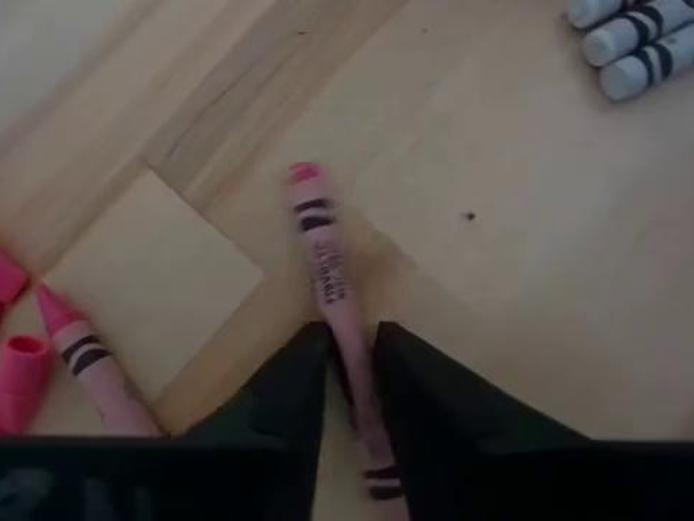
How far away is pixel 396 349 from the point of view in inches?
3.56

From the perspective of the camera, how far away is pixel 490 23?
0.109m

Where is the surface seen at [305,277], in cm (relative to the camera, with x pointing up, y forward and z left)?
(-0.4, 10.5, 0.9)

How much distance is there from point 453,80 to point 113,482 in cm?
10.3

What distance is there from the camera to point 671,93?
0.108m

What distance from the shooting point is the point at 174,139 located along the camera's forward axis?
107 millimetres

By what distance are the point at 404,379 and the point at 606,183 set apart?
2.54 inches

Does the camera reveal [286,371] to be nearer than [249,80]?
Yes

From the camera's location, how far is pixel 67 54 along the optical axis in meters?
0.107

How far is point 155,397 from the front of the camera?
10.3cm

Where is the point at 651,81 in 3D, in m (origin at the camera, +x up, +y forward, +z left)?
(0.039, 0.106, -0.066)

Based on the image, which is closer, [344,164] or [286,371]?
[286,371]

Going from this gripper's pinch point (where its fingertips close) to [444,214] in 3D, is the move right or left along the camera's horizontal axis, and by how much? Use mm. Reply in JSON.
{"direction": "right", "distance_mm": 20}

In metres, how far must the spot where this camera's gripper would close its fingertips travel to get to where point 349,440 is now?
0.021

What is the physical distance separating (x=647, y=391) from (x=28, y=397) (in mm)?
136

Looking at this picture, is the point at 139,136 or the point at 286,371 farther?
the point at 139,136

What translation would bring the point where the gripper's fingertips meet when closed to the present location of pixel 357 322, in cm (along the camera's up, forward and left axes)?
(0.7, -0.8, 0.0)

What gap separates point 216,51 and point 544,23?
0.075 metres

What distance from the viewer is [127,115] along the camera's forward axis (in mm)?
107

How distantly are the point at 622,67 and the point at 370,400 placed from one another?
0.091 metres

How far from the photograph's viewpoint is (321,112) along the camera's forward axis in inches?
4.23

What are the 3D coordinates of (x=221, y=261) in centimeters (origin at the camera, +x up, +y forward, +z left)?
(0.0, 10.5, 2.9)

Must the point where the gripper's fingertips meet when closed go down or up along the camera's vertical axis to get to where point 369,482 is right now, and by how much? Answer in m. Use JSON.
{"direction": "down", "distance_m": 0.028}

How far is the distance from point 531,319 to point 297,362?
5.5cm

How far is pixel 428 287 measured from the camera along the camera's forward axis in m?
0.105
